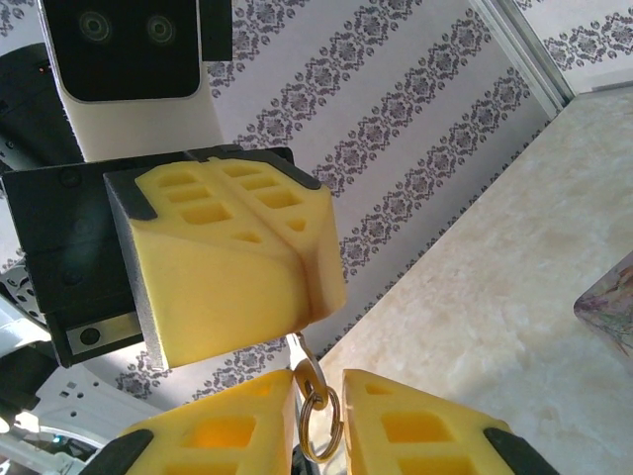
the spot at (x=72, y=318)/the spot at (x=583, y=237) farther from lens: the spot at (x=583, y=237)
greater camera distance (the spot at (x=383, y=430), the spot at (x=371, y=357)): the spot at (x=371, y=357)
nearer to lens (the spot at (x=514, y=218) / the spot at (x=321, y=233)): the spot at (x=321, y=233)
